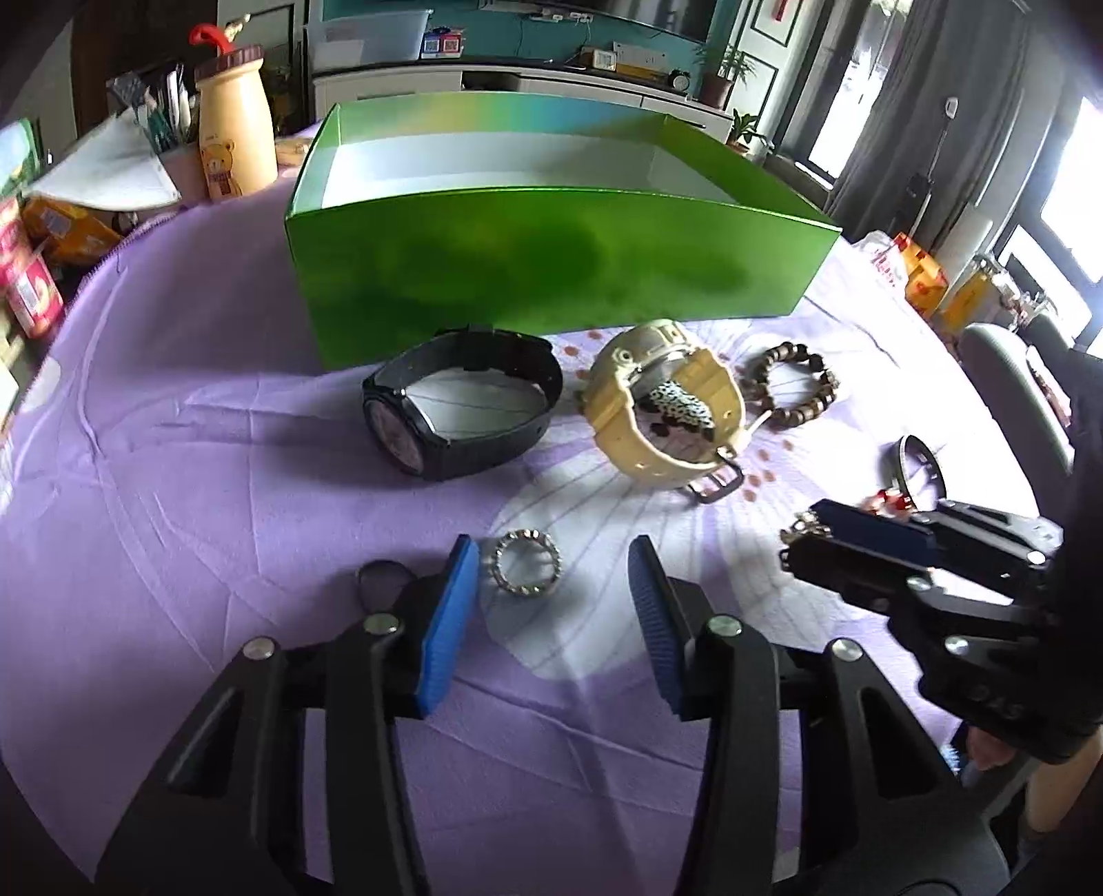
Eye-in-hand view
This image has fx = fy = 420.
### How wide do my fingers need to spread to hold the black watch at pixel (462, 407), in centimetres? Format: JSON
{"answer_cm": 7.3}

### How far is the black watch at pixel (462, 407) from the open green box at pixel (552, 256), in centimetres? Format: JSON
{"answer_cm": 6.7}

